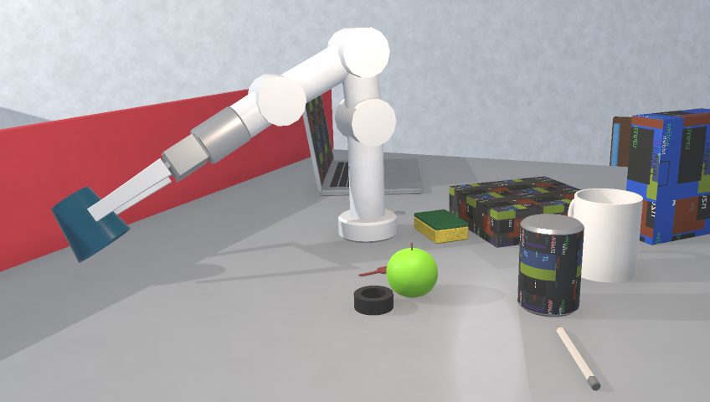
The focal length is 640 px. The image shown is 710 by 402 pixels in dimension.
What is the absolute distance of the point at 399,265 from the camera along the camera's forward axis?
819 millimetres

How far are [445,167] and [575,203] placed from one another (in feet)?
2.41

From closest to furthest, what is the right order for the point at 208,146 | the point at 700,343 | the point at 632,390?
the point at 632,390
the point at 700,343
the point at 208,146

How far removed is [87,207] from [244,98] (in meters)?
0.28

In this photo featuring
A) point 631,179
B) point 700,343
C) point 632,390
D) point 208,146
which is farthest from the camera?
point 631,179

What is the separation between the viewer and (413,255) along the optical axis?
822 mm

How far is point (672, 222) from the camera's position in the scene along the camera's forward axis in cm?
101.2

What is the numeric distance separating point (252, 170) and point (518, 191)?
689 millimetres

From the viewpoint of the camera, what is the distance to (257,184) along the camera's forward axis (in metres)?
1.49

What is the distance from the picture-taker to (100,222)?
2.993ft

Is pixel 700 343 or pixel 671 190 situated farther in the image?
pixel 671 190

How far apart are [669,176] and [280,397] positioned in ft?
2.30

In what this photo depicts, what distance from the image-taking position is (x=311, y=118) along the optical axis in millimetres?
1379

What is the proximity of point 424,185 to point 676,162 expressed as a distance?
562 millimetres

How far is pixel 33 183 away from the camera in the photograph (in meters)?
1.02

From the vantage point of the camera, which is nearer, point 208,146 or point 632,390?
point 632,390

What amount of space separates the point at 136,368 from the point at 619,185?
107.8 centimetres

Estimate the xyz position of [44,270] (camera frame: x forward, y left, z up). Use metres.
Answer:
(0.984, 0.475, -0.107)

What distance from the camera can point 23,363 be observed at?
2.312 feet

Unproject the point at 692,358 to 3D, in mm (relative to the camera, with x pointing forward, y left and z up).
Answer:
(669, -352, -164)

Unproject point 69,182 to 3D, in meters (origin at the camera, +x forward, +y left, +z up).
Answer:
(1.084, 0.482, 0.030)

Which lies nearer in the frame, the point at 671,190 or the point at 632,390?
the point at 632,390

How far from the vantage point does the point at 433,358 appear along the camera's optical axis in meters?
0.69
